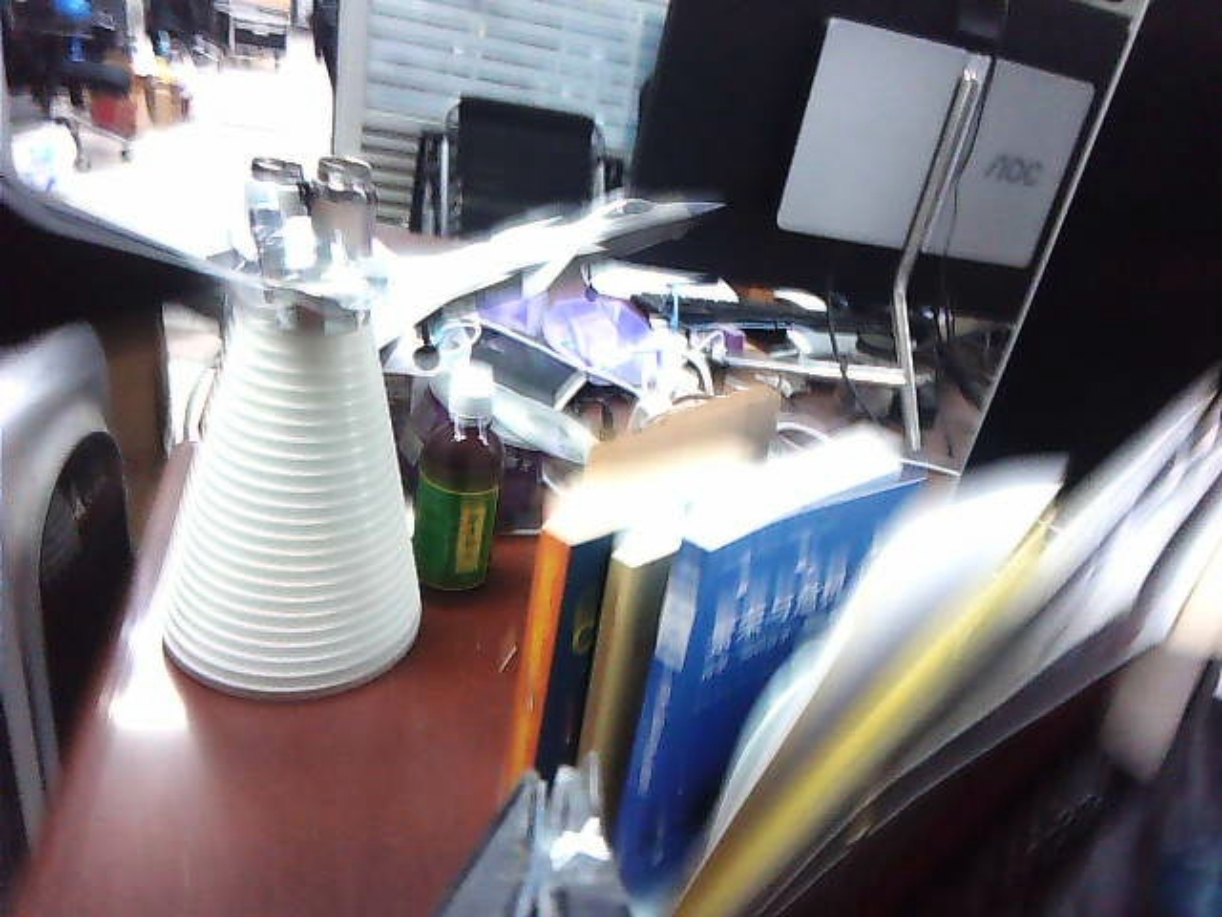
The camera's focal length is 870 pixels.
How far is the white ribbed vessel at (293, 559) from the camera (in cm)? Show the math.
Physical size ≈ 23.4 cm
Endpoints: (289, 697), (301, 328)
Size in the image = √((301 − 289)² + (697 − 328)²) = 369 px
Distance = focal length × physical size / size in the image = 870 × 23.4 / 369 = 55.2 cm
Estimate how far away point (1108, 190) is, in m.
0.531
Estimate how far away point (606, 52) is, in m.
2.694
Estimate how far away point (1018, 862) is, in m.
0.305
